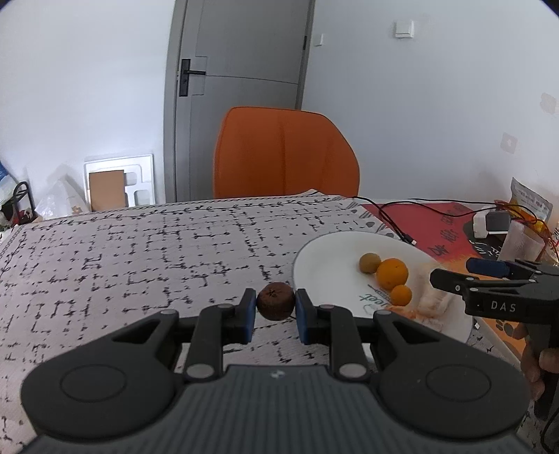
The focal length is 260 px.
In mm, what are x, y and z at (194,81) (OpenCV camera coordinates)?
(-486, -887, 1279)

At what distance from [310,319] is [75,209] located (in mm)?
1549

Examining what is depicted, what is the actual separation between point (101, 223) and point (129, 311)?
20.8 centimetres

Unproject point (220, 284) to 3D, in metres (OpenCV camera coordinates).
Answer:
(-0.060, 0.054, 0.265)

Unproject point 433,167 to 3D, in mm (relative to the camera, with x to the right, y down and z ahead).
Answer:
(570, -240, 805)

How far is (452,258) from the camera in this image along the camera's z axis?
1.282ft

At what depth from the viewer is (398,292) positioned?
0.25 metres

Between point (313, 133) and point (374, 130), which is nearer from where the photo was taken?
point (313, 133)

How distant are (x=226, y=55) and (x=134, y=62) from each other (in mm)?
553

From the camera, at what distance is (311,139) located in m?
0.77

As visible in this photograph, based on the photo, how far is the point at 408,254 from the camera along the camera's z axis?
0.31 m

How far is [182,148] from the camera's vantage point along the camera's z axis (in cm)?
145.8

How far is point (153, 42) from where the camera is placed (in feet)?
3.47

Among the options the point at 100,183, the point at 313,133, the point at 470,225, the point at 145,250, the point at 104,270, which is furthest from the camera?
the point at 100,183

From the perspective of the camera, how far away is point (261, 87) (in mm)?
1453

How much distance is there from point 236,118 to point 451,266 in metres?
0.61

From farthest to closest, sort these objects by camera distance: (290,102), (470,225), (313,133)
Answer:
(290,102) → (313,133) → (470,225)

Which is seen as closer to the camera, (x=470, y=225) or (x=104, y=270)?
(x=104, y=270)

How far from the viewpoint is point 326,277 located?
0.920 ft

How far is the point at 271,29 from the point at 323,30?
0.32 meters

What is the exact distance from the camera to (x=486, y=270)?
217mm

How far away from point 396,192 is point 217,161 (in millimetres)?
761

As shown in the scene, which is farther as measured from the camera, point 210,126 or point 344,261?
point 210,126
